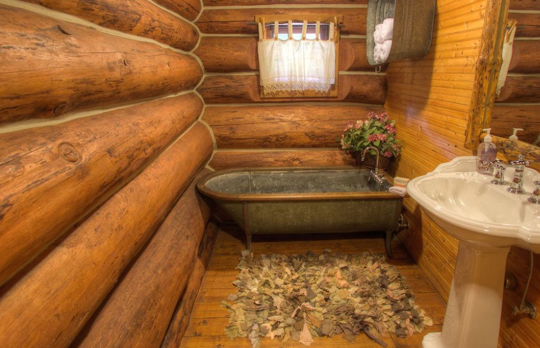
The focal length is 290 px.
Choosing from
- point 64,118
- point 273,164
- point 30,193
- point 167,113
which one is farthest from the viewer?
point 273,164

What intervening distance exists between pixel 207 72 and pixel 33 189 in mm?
2521

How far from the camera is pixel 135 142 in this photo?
152 cm

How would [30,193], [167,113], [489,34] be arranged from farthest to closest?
[167,113]
[489,34]
[30,193]

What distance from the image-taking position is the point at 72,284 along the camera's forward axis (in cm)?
98

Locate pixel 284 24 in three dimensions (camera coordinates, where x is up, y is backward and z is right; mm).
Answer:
(1532, -2915, 150)

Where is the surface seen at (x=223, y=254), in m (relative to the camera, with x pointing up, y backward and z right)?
(-0.77, -2.76, -0.45)

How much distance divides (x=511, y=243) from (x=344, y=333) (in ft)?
4.02

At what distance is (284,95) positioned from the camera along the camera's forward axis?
10.2 feet

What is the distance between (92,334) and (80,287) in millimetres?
268

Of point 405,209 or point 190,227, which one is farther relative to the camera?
point 405,209

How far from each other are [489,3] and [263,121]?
208 cm

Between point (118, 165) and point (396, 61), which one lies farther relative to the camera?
point (396, 61)

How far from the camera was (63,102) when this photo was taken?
1.07 metres

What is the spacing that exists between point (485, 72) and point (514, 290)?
47.9 inches

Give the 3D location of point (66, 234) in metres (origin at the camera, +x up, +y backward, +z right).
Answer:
(-0.22, -1.06, -0.74)

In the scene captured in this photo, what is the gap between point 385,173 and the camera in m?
2.84

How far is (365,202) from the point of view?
242cm

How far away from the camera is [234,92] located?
10.1ft

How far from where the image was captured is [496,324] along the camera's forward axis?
1.38 metres

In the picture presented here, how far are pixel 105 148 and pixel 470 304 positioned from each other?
1877mm

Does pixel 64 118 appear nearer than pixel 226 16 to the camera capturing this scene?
Yes

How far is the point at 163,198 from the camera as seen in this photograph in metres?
1.82
